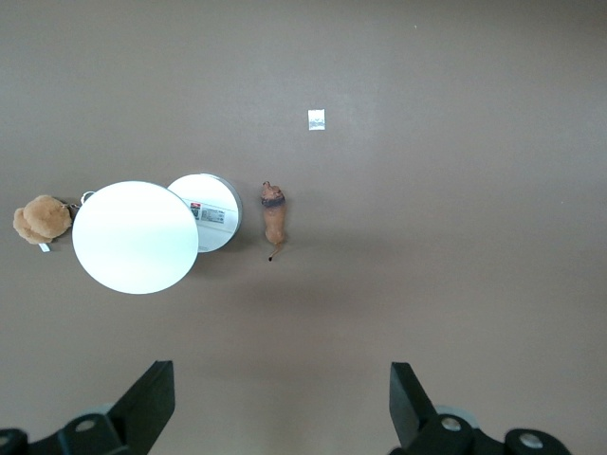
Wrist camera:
How big a vertical shift, in the end effector's frame, aims the gripper at the lion statue seen at (275, 218)?

0.049 m up

How far left or right of the fingertips is the lion statue seen at (275, 218)?

0.035 m left

How far is it, along the gripper's heading, from the fingertips to the lion statue seen at (275, 218)?

~0.370 m

